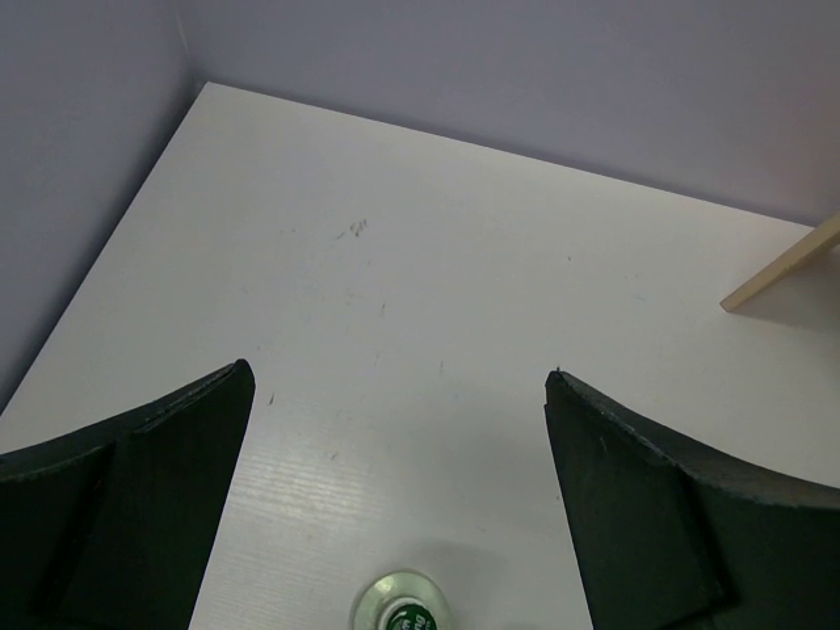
How far is the green bottle from my fingertips?
a. 0.31 meters
b. 0.19 meters
b. 0.19 meters
